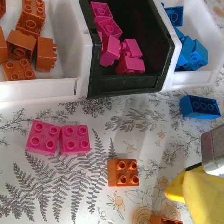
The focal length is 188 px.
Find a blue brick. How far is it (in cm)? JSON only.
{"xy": [199, 106], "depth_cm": 30.2}
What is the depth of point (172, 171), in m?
0.266
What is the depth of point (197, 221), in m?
0.083
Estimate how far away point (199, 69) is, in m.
0.330
